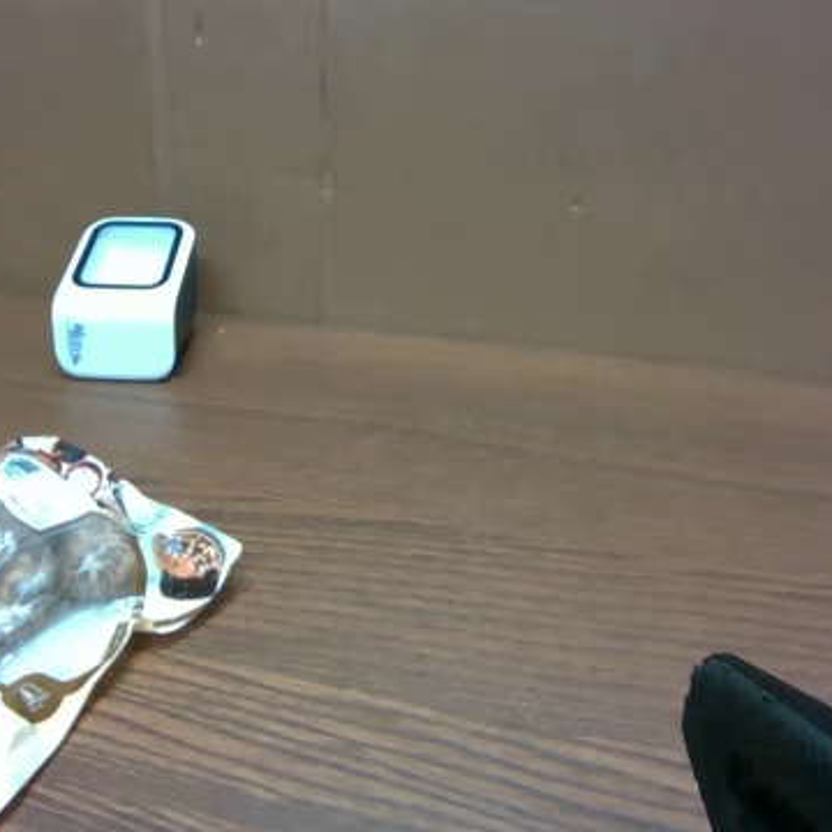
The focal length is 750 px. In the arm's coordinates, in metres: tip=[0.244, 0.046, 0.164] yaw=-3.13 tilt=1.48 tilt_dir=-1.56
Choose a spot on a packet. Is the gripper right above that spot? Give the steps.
Packet: pixel (56, 565)
Going straight down, the gripper lands: below the image
Offset right in the image ≈ -0.119 m
Offset up in the image ≈ 0.185 m
Image right, in the arm's axes = (cos(yaw), sin(yaw)) = (cos(-3.13), sin(-3.13)) = (-1.000, -0.012)
Image up, in the arm's axes = (-sin(yaw), cos(yaw)) = (0.012, -1.000)
Move = offset right × image right + offset up × image up = -0.119 × (-1.000, -0.012) + 0.185 × (0.012, -1.000) = (0.121, -0.184) m
New position = tip + move = (0.244, 0.046) + (0.121, -0.184) = (0.365, -0.138) m
Length of the move = √(0.121² + (-0.184)²) = 0.220 m
Lined up (within 0.02 m)? 0.220 ≥ 0.02, so no
